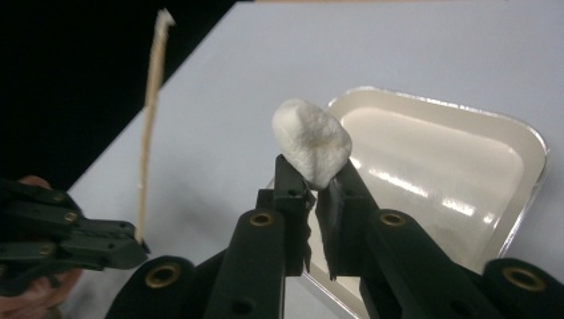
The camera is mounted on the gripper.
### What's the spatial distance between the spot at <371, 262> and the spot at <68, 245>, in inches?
About 6.3 inches.

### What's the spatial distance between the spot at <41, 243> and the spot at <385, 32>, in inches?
About 12.7 inches.

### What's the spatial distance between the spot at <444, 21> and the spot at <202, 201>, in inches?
About 11.2 inches.

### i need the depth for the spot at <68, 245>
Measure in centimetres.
About 15.5 centimetres.

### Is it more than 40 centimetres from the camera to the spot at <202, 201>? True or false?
False.

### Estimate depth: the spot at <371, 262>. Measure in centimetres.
About 7.4 centimetres.

